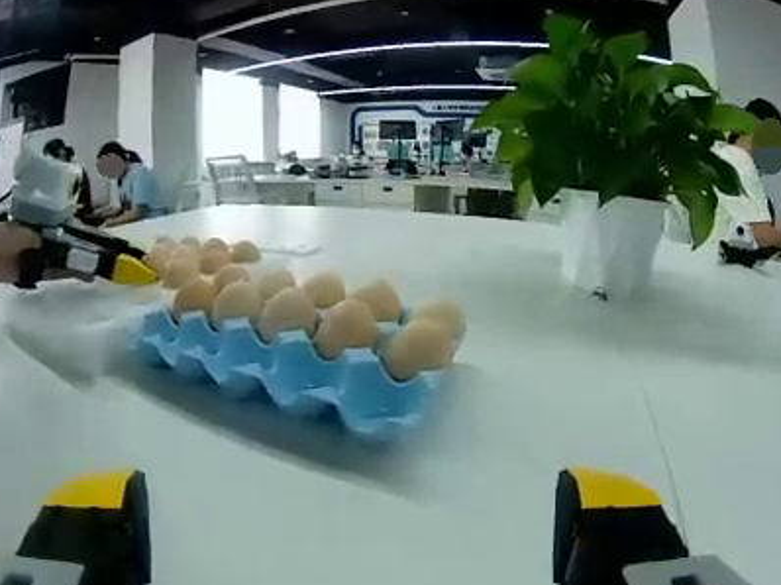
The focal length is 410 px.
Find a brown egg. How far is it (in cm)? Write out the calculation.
Location: (420, 346)
Opposite edges: (382, 360), (449, 336)
Apparent size = sqrt((449 - 382)^2 + (360 - 336)^2) = 71 px
True size ≈ 4.3 cm
Depth = focal length * true size / apparent size = 410 * 4.3 / 71 = 24.8 cm
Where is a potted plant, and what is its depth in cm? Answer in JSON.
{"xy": [609, 130], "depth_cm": 38.1}
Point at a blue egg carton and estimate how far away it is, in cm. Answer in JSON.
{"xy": [377, 407], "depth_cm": 22.8}
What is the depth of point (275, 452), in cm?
21.2
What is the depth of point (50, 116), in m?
1.655
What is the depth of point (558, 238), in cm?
82.2
